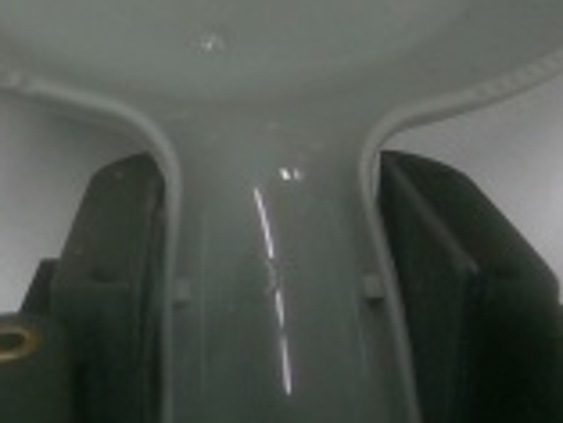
The distance from the camera to the grey handle located at (277, 331) comes out to 0.08 m.
The distance from the camera to point (112, 23) comes out to 0.13 m.
The distance from the camera to point (73, 292) comes out to 0.07 m.
